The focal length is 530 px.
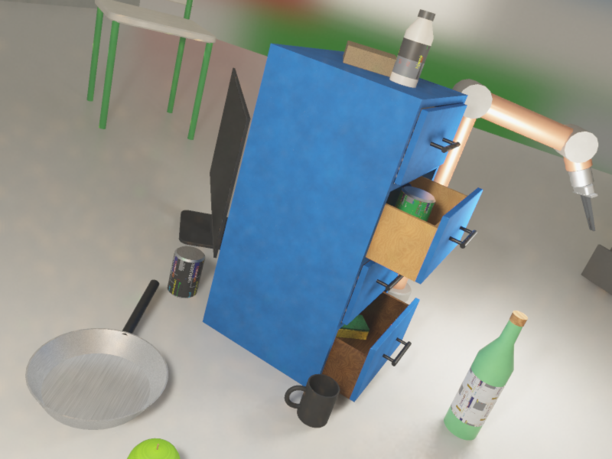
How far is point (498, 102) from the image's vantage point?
4.491ft

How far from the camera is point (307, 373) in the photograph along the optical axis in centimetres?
112.6

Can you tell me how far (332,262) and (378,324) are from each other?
0.407 metres

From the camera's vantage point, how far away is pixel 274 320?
44.68 inches

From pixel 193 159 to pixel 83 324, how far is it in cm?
117.7

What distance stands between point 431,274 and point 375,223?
0.937 meters

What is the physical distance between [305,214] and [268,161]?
0.128m

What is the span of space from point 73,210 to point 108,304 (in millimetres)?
461

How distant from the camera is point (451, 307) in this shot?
1.655m

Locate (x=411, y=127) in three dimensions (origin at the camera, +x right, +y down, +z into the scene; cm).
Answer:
(17.8, -17.2, 89.6)

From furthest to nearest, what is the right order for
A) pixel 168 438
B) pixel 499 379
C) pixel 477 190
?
1. pixel 477 190
2. pixel 499 379
3. pixel 168 438

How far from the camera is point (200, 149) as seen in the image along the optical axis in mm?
2321

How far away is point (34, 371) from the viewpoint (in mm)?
929

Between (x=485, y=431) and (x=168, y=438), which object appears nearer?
(x=168, y=438)

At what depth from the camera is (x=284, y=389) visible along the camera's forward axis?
3.648 feet

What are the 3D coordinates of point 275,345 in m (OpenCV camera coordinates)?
(-0.067, 0.250, 1.150)

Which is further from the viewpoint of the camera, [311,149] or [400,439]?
[400,439]

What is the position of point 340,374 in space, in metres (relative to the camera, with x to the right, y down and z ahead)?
(0.073, 0.304, 1.115)

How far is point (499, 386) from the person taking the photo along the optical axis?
3.522 ft

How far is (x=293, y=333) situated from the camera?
1.118 meters

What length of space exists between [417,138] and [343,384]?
1.752 feet

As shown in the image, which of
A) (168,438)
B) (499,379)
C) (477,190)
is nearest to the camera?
(168,438)

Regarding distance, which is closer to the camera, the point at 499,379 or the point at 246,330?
the point at 499,379
